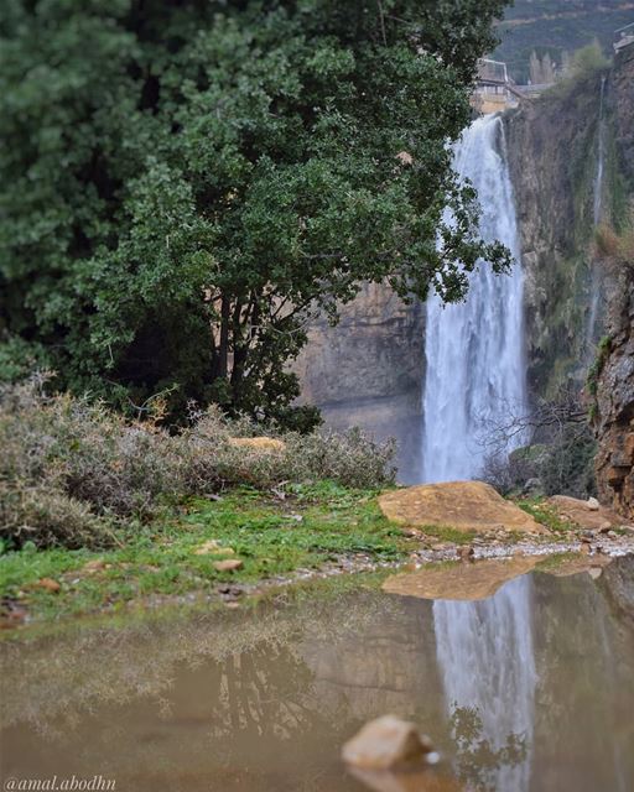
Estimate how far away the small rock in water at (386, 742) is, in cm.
391.0
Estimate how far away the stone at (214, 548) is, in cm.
814.1
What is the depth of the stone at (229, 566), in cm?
768.4
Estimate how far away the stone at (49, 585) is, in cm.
680.5
